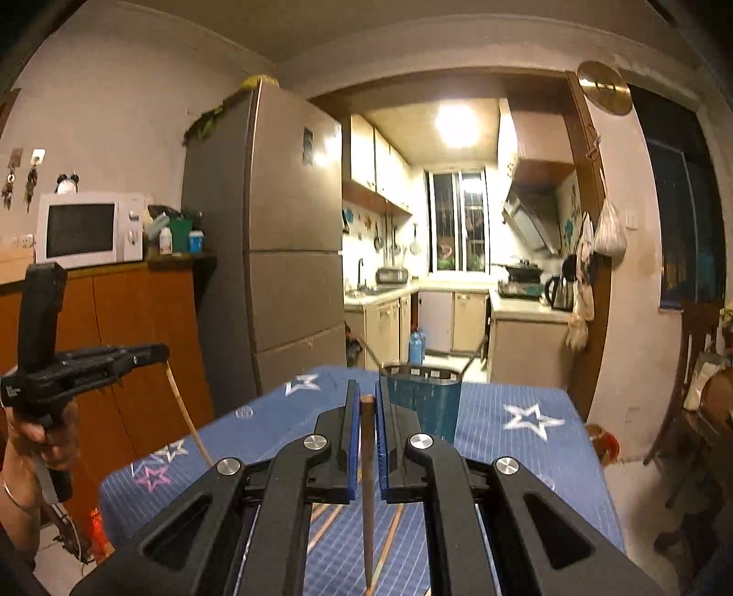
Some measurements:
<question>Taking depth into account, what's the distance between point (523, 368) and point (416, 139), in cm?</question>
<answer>Roughly 240.8 centimeters in a straight line.</answer>
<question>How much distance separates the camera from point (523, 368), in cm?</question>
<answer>144.1 centimeters or so.</answer>
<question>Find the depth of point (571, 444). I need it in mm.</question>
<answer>It's roughly 393 millimeters from the lens.</answer>
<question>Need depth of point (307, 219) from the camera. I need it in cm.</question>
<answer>110.0 centimeters.</answer>
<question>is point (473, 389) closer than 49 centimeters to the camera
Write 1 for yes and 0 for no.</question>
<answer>0</answer>
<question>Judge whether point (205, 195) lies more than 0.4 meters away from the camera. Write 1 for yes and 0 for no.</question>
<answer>1</answer>
